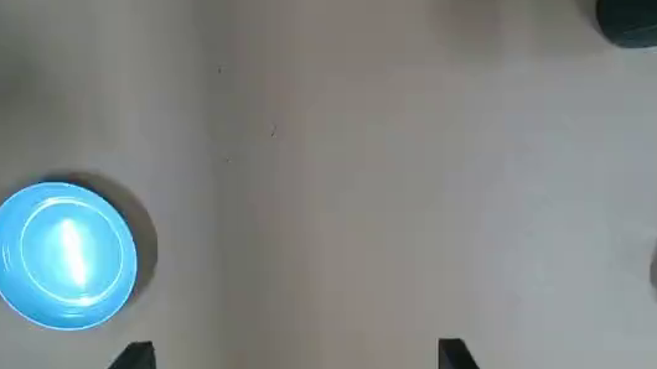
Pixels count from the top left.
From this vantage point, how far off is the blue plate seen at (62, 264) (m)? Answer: 0.639 meters
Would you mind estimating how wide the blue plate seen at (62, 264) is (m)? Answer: 0.200 meters
